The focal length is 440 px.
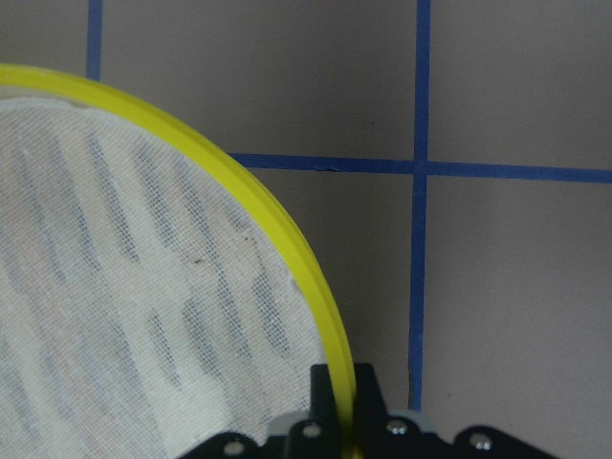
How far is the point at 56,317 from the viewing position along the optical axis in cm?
16.2

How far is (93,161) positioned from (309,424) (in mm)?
112

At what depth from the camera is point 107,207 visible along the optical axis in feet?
0.512

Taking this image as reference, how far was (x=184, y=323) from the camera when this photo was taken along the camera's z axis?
16.0 centimetres

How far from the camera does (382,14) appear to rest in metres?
0.319

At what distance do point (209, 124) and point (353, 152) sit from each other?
10.4 centimetres

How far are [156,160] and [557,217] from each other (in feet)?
0.944

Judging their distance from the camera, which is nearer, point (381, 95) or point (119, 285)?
point (119, 285)

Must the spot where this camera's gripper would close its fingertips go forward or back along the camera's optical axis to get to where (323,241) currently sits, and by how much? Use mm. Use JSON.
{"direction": "forward", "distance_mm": 155}

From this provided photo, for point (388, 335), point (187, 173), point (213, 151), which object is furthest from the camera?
point (388, 335)

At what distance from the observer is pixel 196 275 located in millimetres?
158

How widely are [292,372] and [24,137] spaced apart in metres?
0.123

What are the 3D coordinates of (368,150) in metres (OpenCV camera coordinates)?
(0.041, -0.055, 0.317)

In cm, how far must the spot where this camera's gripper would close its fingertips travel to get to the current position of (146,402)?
7.3

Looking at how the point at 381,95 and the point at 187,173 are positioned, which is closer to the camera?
the point at 187,173

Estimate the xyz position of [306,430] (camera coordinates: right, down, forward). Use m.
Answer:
(-0.001, 0.052, 0.112)

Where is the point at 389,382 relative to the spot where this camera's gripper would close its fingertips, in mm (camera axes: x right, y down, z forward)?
(44, 51, 153)

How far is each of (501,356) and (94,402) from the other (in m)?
0.265

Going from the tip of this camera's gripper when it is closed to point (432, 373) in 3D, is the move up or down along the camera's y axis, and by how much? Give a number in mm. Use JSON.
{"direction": "down", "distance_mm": 44}

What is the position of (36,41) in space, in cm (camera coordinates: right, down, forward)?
(-19.4, -13.1, 31.0)

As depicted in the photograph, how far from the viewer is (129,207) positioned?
0.511 feet

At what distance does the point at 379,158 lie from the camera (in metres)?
0.317

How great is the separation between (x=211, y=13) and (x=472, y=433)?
310 mm

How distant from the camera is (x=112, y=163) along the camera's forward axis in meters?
0.153

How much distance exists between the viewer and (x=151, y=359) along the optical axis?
0.163 m

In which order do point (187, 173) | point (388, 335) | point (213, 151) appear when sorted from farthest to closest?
point (388, 335) → point (187, 173) → point (213, 151)

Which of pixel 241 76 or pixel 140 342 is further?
pixel 241 76
